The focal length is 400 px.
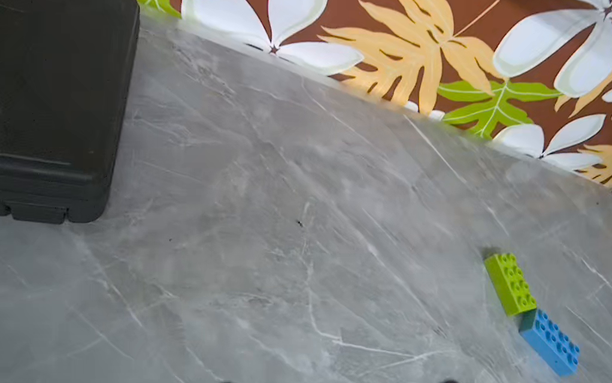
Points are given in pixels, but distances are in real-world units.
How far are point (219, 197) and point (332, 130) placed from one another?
167mm

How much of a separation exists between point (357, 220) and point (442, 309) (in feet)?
0.404

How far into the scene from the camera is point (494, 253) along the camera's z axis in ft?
1.612

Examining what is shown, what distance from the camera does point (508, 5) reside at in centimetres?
46.3

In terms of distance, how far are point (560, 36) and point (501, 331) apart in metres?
0.358

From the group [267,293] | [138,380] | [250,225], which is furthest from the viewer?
[250,225]

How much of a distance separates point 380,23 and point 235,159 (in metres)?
0.248

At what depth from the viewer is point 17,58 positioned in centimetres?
27.8

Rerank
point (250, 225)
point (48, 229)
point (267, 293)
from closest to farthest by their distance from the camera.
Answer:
point (48, 229), point (267, 293), point (250, 225)

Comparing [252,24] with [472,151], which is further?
[472,151]

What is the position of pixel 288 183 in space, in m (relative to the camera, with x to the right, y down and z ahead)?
(-0.016, -0.008, 0.408)

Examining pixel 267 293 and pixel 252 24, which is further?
pixel 252 24

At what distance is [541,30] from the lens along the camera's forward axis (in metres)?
0.489

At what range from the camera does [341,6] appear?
47.2 cm

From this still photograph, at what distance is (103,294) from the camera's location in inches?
11.58

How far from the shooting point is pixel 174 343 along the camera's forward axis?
297mm

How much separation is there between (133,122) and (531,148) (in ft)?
2.042

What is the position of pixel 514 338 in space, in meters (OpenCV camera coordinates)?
(0.231, 0.151, 0.433)

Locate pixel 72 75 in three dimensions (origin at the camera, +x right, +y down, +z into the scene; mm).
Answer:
(-159, -75, 289)

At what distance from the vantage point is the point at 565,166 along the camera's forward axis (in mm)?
710

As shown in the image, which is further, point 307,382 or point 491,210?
point 491,210

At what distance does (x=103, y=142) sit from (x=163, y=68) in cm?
16.0

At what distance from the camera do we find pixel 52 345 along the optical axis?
269mm
